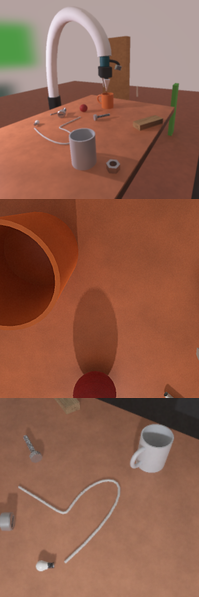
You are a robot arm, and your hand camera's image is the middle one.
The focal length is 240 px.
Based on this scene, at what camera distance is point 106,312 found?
0.779 ft

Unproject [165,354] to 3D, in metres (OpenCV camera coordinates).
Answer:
(0.069, 0.057, 0.253)

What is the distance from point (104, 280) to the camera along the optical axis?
22.5 centimetres

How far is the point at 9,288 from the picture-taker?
199 millimetres

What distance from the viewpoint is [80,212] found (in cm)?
20.3

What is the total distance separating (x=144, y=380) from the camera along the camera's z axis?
0.874ft

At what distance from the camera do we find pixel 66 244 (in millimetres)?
175

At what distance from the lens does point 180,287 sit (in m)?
0.224

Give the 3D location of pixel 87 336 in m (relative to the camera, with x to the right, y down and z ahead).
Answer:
(-0.012, 0.038, 0.249)

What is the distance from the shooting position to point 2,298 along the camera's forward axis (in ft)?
0.601

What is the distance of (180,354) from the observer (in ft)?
0.826

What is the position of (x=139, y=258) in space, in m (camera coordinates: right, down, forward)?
(0.036, -0.036, 0.215)
